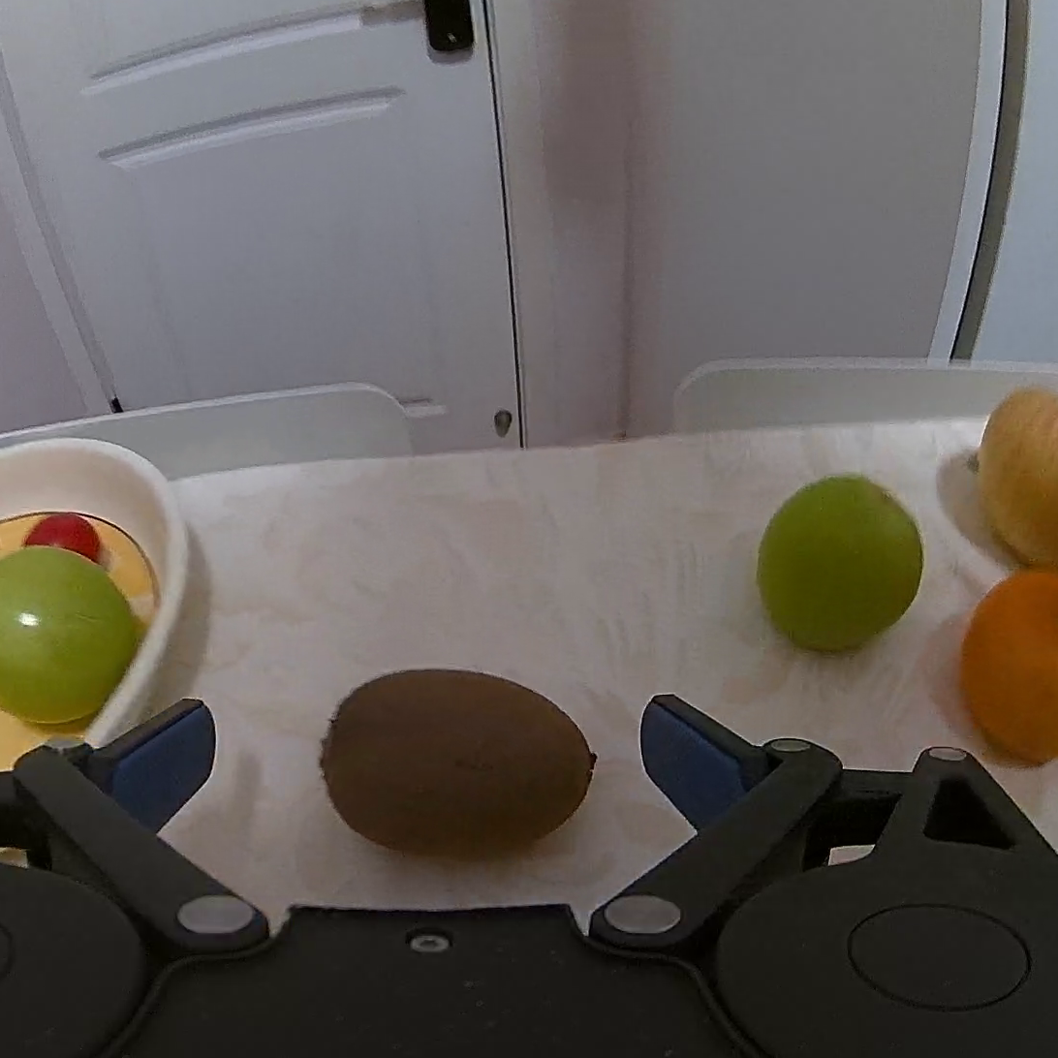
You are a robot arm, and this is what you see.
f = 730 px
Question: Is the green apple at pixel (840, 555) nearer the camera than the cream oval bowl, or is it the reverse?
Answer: The green apple.

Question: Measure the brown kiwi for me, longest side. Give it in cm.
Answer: 6.5 cm.

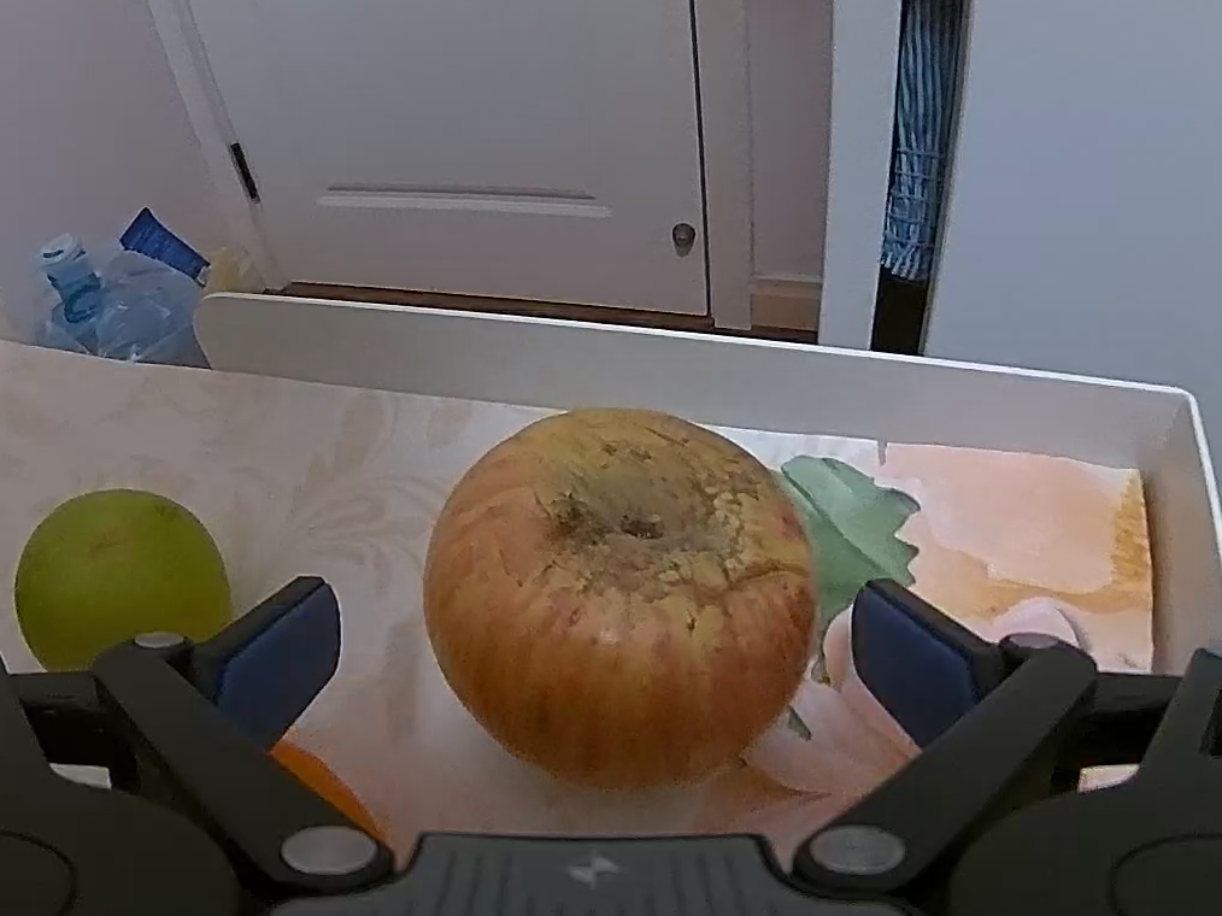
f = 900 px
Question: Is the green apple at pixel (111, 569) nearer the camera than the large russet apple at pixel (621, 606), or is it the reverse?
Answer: The large russet apple.

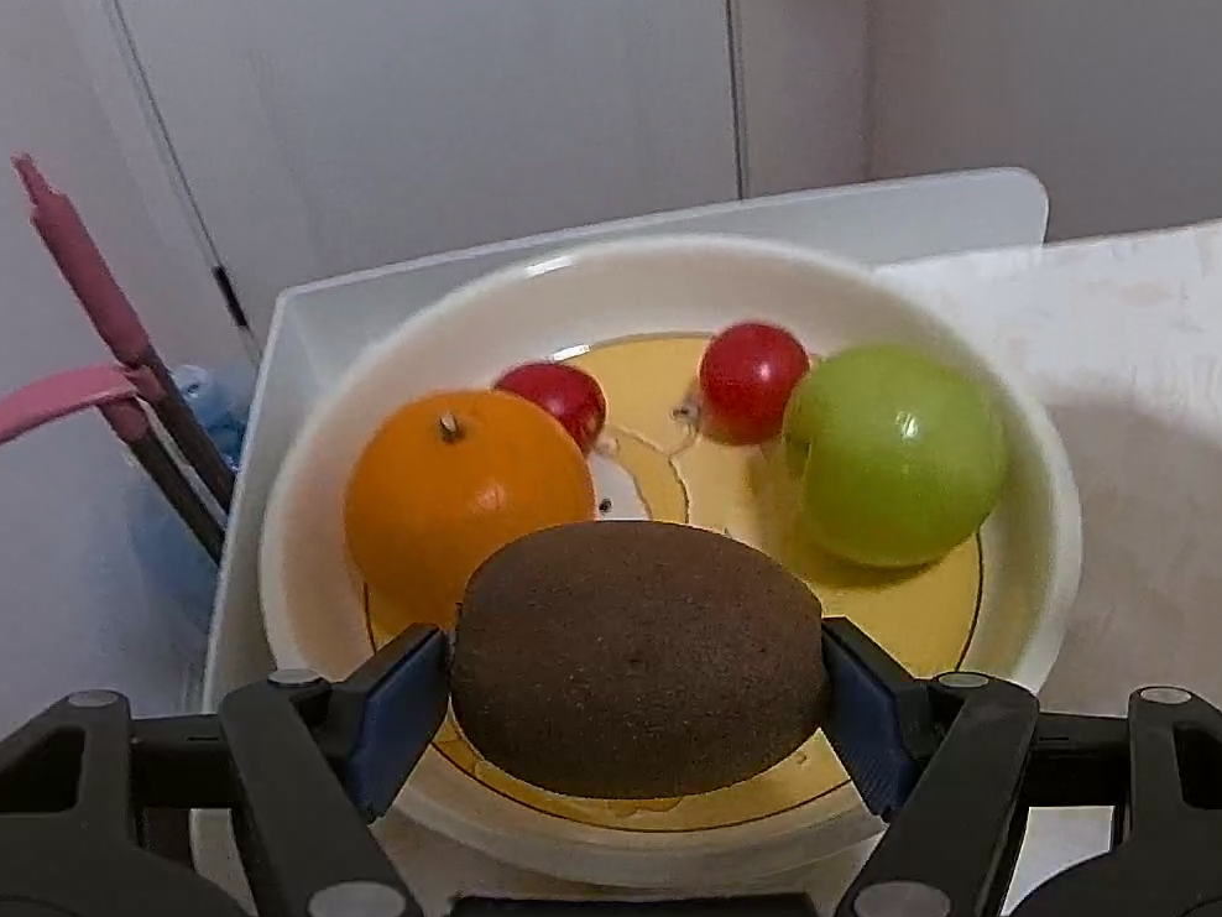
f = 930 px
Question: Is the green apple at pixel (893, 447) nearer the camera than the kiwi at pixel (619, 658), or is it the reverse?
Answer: The kiwi.

